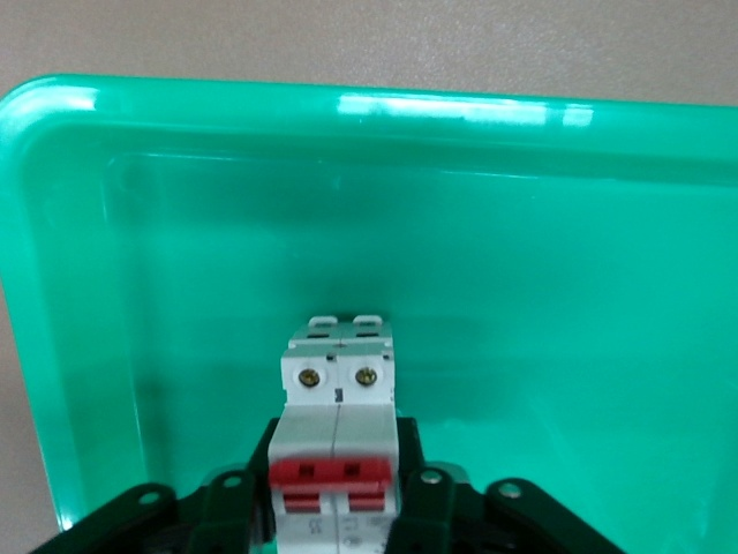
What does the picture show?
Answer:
A robot gripper is holding a two-pole electrical device over a plastic container.
Depth-wise, point column 321, row 107 or point column 445, row 426: which comes first?
Answer:
Point column 321, row 107 is closest.
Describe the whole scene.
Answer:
A shiny green plastic tray sits on a plain greyish-brown surface. Black gripper fingers at the bottom hold a white device with two screws and a red lever. Nothing else is visible inside the tray.
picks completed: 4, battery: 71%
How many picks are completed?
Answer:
4 picks
Which is more close to camera, the circuit breaker @ column 339, row 429 or point column 254, row 221?
Answer:
The closer one is the circuit breaker @ column 339, row 429.
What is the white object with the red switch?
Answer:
A circuit breaker
